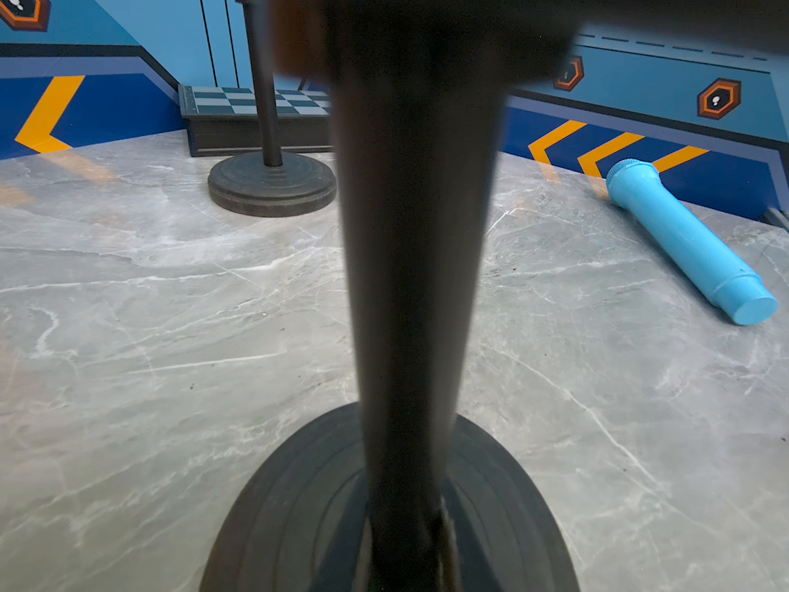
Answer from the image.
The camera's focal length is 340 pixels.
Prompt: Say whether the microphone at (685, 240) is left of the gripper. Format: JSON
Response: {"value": false}

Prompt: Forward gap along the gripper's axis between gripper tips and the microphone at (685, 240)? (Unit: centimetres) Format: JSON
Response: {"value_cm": 21}

